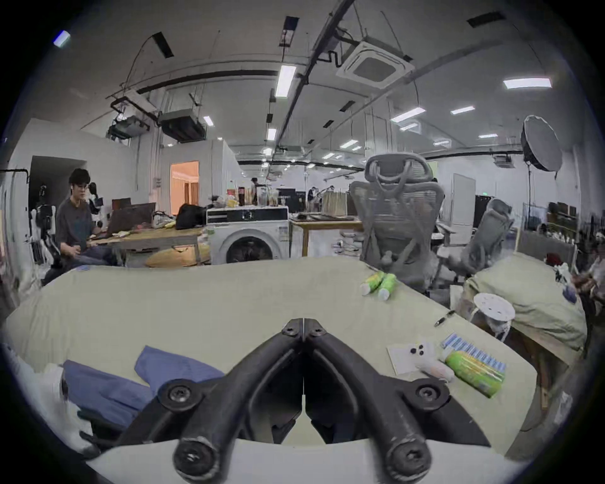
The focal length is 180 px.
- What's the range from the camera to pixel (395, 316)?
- 0.46m
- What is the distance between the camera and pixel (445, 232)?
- 1.28m
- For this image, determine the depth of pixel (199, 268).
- 0.83m
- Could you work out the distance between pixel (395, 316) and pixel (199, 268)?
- 0.90m
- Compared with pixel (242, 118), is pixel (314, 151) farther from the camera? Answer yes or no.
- yes
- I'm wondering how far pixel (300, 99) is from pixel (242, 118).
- 2.42m
